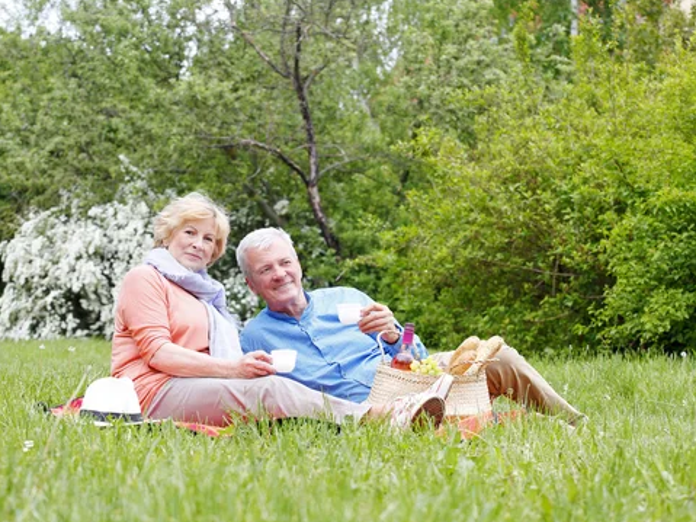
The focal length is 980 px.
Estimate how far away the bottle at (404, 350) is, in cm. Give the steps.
Edge pixels: (413, 324), (397, 369)
True size ≈ 22.1 cm
Size in the image = √((413 − 397)² + (369 − 324)²) = 48 px
Depth = focal length × true size ÷ size in the image = 980 × 22.1 ÷ 48 = 451.2 cm
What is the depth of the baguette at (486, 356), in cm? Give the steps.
Edge pixels: (498, 335), (465, 375)
True size ≈ 23.3 cm
Size in the image = √((498 − 465)² + (375 − 335)²) = 52 px
Depth = focal length × true size ÷ size in the image = 980 × 23.3 ÷ 52 = 439.1 cm
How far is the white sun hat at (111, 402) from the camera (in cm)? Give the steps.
Edge pixels: (79, 407), (140, 407)
True size ≈ 26.2 cm
Size in the image = 140 − 79 = 61 px
Depth = focal length × true size ÷ size in the image = 980 × 26.2 ÷ 61 = 420.9 cm
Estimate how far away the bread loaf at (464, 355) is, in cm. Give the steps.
Edge pixels: (476, 336), (452, 374)
True size ≈ 20.8 cm
Size in the image = √((476 − 452)² + (374 − 336)²) = 45 px
Depth = focal length × true size ÷ size in the image = 980 × 20.8 ÷ 45 = 453.0 cm
